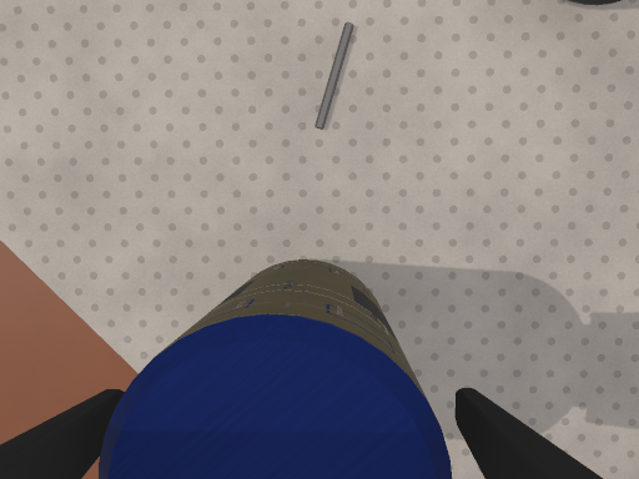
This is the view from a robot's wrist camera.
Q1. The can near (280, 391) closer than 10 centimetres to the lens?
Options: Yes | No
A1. Yes

